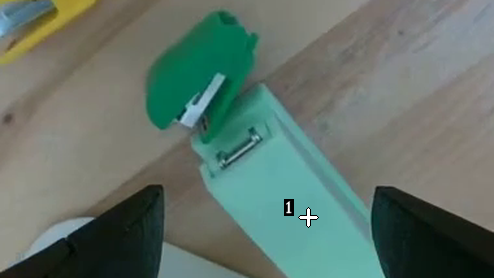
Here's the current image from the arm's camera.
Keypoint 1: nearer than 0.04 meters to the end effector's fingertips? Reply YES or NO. YES
